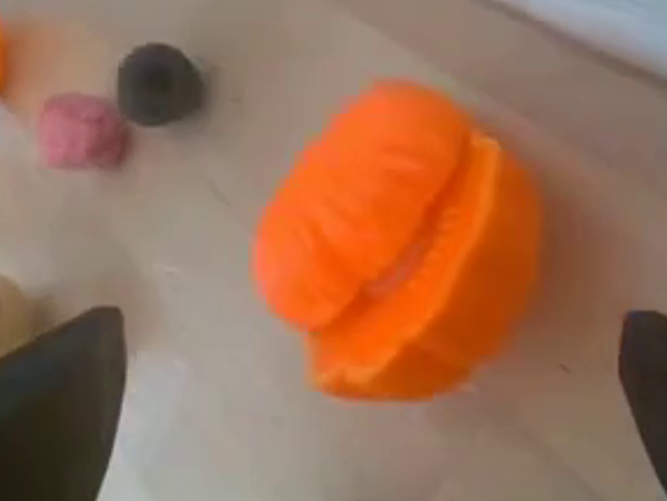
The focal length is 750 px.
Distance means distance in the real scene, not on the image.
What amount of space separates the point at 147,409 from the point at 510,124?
0.476 ft

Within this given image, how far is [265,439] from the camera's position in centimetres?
19.2

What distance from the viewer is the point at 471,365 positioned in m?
0.123

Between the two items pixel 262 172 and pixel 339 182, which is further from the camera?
pixel 262 172

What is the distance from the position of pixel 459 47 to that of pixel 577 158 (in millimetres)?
39

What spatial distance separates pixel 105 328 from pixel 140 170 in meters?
0.152

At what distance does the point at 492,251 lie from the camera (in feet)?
0.383

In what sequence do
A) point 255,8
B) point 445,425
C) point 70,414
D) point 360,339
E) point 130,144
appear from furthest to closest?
point 130,144
point 255,8
point 445,425
point 360,339
point 70,414

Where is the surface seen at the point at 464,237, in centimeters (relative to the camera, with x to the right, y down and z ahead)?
(2.0, -0.2, 11.6)

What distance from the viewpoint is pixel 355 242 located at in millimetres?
124

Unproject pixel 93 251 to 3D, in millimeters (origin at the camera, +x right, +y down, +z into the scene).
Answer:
(-81, 0, 252)

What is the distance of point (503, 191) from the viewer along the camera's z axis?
0.389 ft

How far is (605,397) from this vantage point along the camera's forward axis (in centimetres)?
13.0

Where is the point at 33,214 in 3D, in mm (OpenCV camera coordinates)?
(-113, -14, 279)

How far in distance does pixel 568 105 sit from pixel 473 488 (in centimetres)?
7.5

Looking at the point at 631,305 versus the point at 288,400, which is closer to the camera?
the point at 631,305

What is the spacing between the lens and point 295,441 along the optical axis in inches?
7.24

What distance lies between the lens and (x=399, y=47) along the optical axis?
172mm

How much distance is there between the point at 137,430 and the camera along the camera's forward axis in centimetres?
23.4

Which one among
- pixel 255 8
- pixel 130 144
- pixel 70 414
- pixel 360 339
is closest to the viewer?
pixel 70 414

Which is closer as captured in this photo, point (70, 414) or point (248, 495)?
point (70, 414)

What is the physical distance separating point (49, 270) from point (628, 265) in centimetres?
20.5
